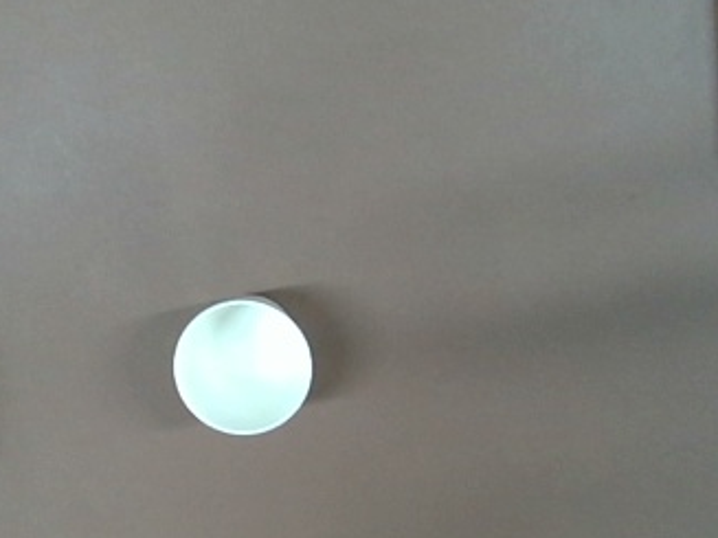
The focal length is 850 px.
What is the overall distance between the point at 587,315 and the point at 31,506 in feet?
1.276

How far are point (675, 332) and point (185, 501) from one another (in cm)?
33.5

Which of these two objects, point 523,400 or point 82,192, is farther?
point 523,400

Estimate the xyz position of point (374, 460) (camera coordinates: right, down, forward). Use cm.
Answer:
(0.9, 12.7, 56.4)

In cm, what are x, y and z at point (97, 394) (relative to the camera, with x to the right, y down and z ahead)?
(-17.3, 8.3, 54.5)

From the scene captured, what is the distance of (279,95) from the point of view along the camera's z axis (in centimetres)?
53.1

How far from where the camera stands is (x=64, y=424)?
54.5 centimetres

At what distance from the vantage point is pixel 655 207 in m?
0.557

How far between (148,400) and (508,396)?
235 millimetres

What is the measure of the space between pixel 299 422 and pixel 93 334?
14.8cm

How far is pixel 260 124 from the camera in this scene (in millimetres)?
532

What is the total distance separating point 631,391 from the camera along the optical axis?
571mm

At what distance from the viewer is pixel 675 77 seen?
1.798 ft

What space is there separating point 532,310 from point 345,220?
0.432 ft

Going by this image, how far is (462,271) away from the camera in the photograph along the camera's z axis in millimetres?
553

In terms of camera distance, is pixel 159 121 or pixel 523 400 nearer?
pixel 159 121

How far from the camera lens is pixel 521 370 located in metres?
0.564

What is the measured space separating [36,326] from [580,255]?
1.153 feet

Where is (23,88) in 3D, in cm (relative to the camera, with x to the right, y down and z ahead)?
(-21.0, -11.3, 51.7)

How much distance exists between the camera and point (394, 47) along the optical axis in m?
0.533
